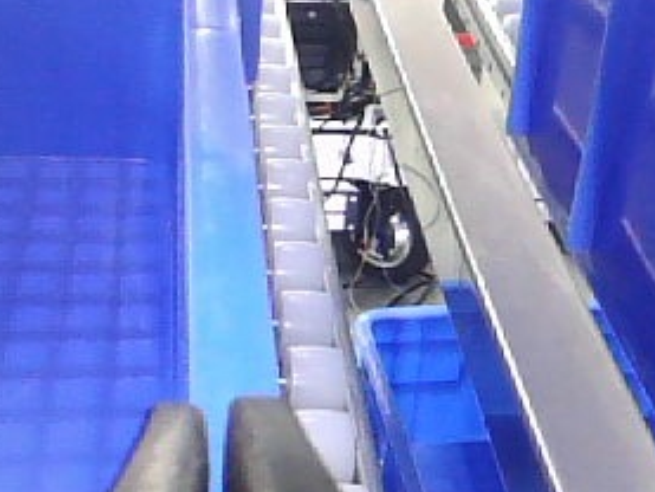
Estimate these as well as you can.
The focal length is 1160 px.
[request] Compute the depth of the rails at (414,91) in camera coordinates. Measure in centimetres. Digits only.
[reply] 58.9
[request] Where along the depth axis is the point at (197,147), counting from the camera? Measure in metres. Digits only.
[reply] 0.264
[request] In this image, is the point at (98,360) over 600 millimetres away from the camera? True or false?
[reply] false
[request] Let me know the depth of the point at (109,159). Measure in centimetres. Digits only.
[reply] 54.2
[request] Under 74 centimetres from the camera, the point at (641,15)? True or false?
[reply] true
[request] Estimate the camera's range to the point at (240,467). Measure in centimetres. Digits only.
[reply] 10.3
